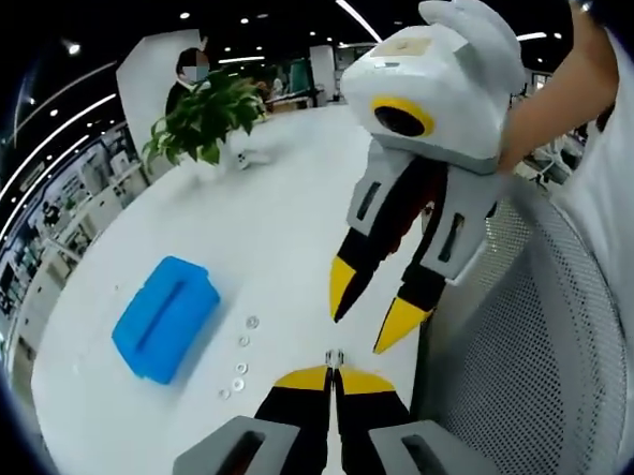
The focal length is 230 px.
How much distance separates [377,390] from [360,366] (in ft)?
0.480

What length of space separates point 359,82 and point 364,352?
0.753 feet

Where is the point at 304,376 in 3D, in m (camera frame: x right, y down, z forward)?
(-0.007, 0.062, 0.088)

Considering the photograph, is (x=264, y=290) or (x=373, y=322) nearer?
(x=373, y=322)

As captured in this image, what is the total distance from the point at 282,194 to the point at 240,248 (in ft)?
0.549

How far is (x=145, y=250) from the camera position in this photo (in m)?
0.450

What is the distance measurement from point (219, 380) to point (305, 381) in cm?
19.4

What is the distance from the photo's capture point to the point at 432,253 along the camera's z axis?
0.108 m

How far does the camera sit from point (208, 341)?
24.9 cm

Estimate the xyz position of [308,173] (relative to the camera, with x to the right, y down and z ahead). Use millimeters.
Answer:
(-23, -161, 551)

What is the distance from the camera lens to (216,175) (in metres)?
0.674

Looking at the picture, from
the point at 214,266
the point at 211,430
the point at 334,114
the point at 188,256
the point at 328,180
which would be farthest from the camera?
the point at 334,114

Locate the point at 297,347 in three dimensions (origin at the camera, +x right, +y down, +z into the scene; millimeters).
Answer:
(-23, 121, 228)

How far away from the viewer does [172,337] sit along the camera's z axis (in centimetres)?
21.6

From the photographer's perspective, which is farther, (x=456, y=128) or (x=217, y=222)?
(x=217, y=222)

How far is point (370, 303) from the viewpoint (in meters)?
0.253

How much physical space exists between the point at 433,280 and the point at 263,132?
1.163m

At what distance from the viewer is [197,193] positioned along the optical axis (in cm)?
61.7

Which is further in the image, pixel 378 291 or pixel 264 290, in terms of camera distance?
pixel 264 290

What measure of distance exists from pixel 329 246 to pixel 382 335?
219 millimetres

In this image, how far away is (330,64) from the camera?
16.814 feet

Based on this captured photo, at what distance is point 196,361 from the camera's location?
227 millimetres

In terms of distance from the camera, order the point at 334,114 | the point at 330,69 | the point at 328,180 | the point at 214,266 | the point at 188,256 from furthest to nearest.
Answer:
1. the point at 330,69
2. the point at 334,114
3. the point at 328,180
4. the point at 188,256
5. the point at 214,266
